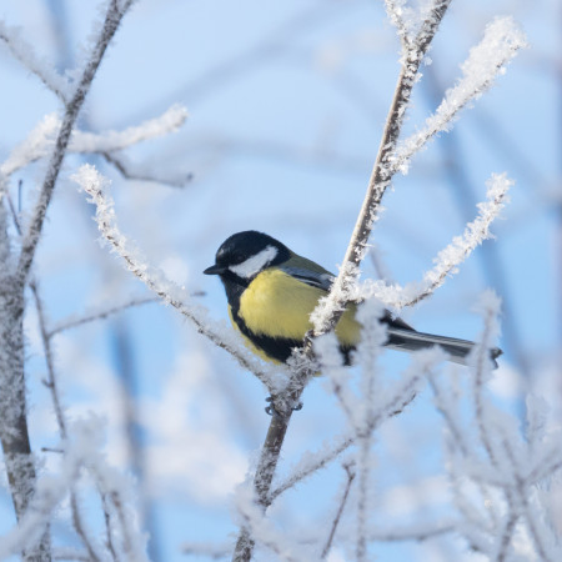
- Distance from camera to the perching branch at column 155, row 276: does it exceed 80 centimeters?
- nope
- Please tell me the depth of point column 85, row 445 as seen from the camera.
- Roughly 51 centimeters from the viewpoint.
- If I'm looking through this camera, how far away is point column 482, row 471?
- Depth: 55 centimeters.
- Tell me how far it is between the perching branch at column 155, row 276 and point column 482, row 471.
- The distance is about 16 centimeters.
